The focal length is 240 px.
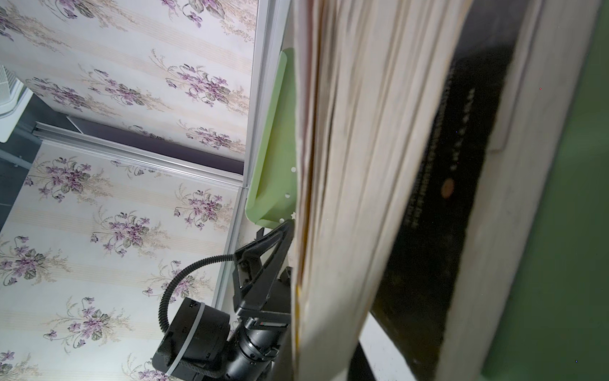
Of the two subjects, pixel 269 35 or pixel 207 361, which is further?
pixel 207 361

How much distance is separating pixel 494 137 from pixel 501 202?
0.017 m

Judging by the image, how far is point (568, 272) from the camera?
59mm

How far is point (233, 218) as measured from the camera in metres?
0.785

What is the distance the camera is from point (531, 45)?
60 mm

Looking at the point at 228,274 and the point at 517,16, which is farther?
the point at 228,274

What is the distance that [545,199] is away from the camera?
68mm

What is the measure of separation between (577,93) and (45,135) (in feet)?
3.308

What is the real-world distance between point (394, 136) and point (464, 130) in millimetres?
31

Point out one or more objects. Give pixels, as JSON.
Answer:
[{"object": "black book", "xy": [446, 207]}]

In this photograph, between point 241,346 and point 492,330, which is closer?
point 492,330

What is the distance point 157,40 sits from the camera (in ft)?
1.375

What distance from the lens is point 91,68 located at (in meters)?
0.528

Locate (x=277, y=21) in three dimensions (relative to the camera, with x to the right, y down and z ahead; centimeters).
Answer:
(-2.7, -15.8, 25.0)

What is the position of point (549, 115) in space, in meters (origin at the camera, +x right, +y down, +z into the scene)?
(0.068, -0.019, 0.064)

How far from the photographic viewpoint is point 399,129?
6.0 cm

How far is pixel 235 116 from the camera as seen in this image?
0.593m

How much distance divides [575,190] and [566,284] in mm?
24
